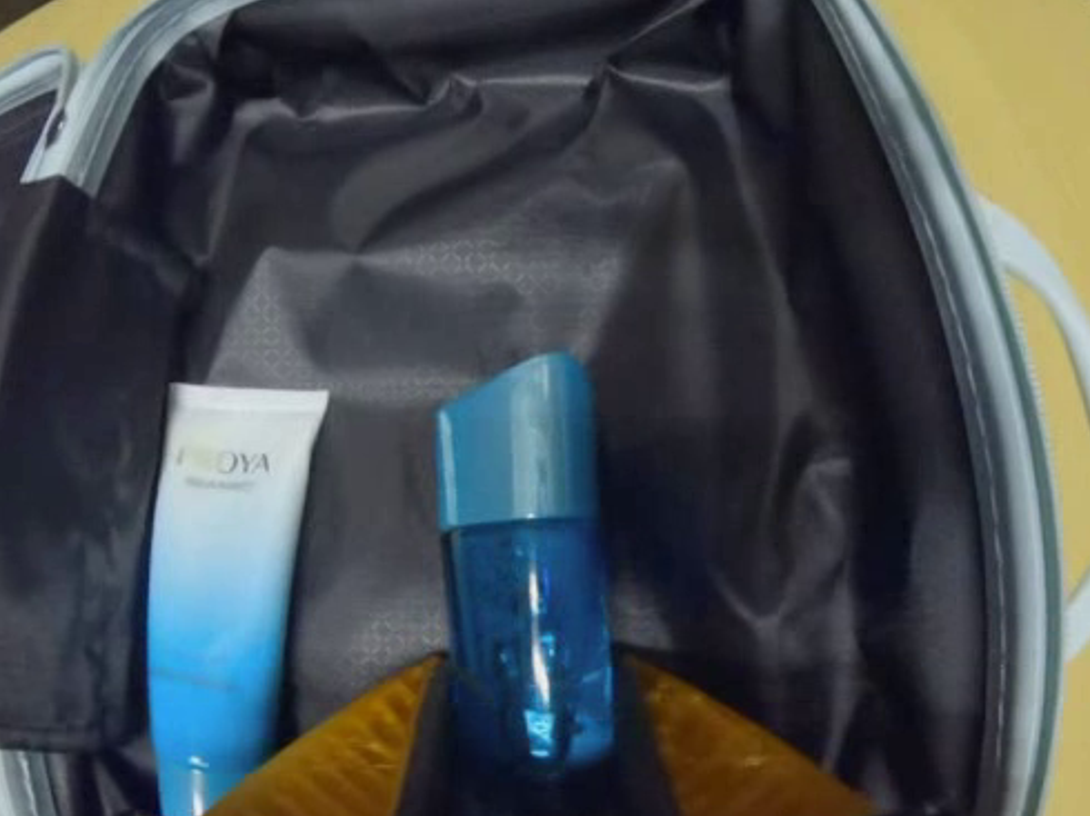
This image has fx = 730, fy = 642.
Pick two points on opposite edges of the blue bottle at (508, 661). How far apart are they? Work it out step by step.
True span ≈ 3.0 cm
Opposite edges: (452, 665), (610, 655)
Span in pixels = √((610 − 452)² + (665 − 655)²) = 158 px
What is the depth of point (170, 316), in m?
0.20
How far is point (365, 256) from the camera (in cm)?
21.0
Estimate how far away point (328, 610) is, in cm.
18.3
